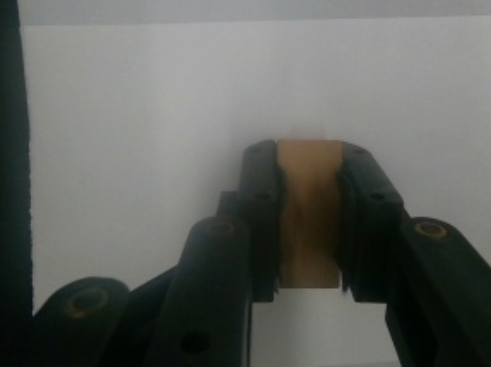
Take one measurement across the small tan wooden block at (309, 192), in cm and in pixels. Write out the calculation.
Real size ≈ 3.6 cm
Opposite edges: (309, 140), (309, 287)
Size in pixels = 287 - 140 = 147 px
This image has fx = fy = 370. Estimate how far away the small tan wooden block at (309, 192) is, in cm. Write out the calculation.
Depth = focal length · real size / size in pixels = 370 · 3.6 / 147 = 9.1 cm
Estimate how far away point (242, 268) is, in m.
0.063
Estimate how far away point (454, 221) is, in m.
0.111
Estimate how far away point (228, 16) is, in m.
0.108
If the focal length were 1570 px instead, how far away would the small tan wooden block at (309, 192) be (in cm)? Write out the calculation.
Depth = focal length · real size / size in pixels = 1570 · 3.6 / 147 = 38.4 cm
